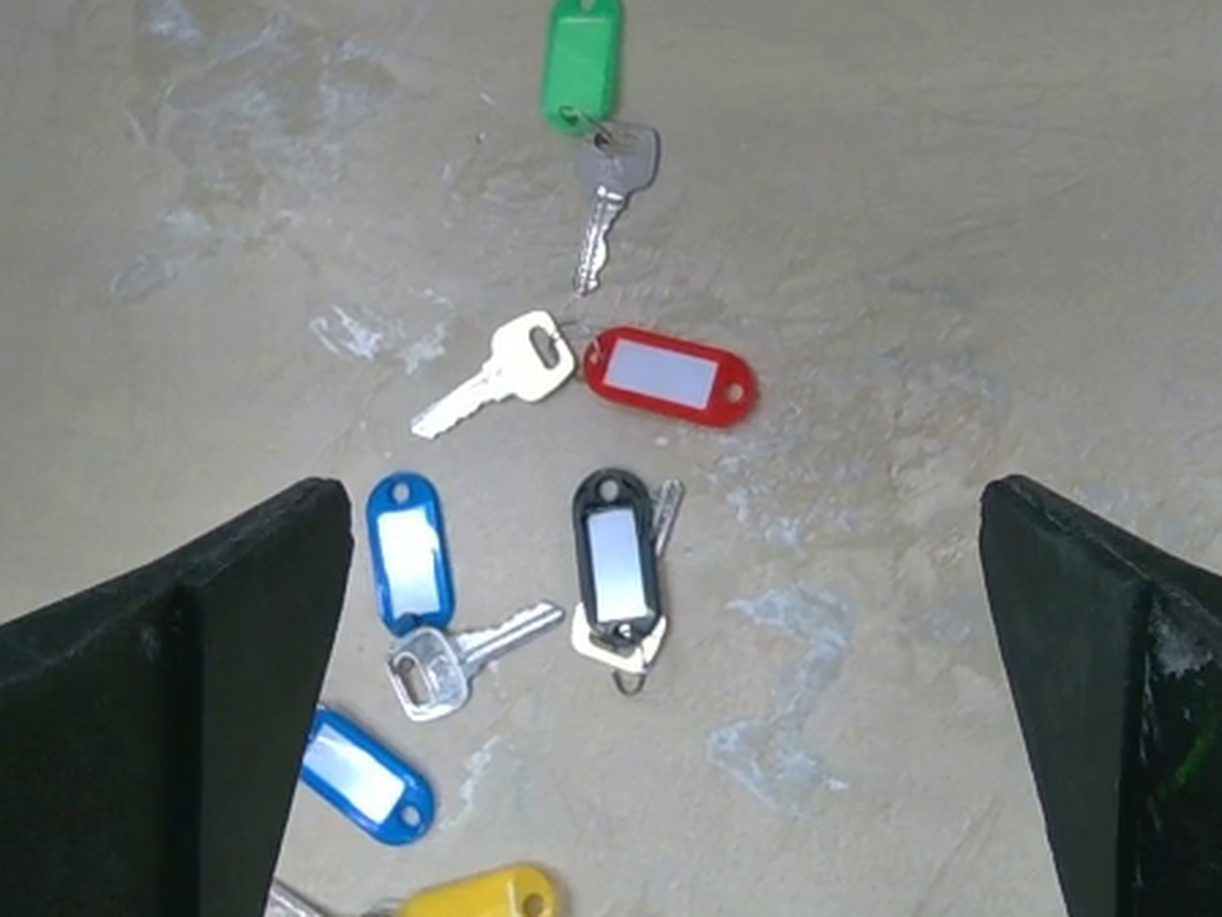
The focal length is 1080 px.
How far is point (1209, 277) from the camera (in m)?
0.28
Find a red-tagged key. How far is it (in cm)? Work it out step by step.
Position in the image: (636, 369)
Edges: (584, 355), (754, 397)
Apparent size = sqrt((754 - 584)^2 + (397 - 355)^2) = 175 px
True size ≈ 4.9 cm
Depth = focal length * true size / apparent size = 1080 * 4.9 / 175 = 30.2 cm
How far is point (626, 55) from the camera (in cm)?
32.3
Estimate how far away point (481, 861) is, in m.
0.29
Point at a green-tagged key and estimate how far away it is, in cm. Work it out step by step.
Position in the image: (582, 64)
Edges: (545, 56), (616, 62)
Apparent size = sqrt((616 - 545)^2 + (62 - 56)^2) = 71 px
True size ≈ 2.3 cm
Depth = focal length * true size / apparent size = 1080 * 2.3 / 71 = 35.0 cm
